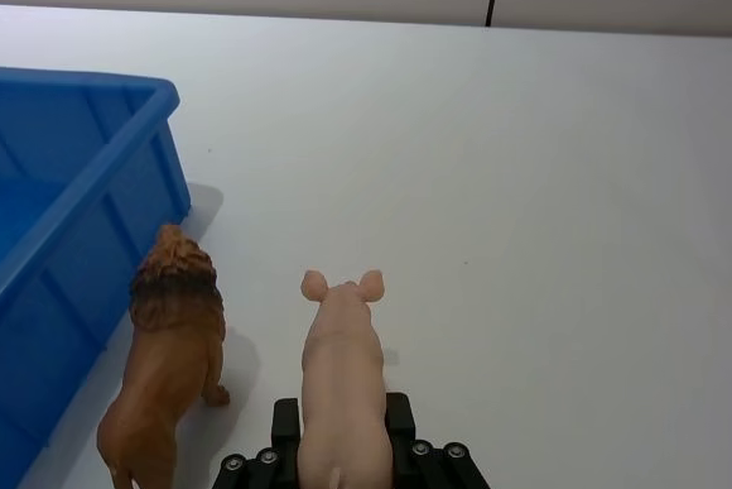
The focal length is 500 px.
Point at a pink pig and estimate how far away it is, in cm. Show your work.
Position in the image: (342, 360)
Edges: (302, 392), (385, 392)
Size in the image = 385 - 302 = 83 px
Physical size ~ 2.7 cm
Depth = focal length * physical size / size in the image = 500 * 2.7 / 83 = 16.3 cm
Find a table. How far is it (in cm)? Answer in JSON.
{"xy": [558, 172], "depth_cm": 29.8}
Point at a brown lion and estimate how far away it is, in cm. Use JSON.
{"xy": [173, 360], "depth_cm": 16.8}
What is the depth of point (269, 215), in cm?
28.7
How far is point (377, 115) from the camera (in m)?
0.350
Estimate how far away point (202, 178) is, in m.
0.313
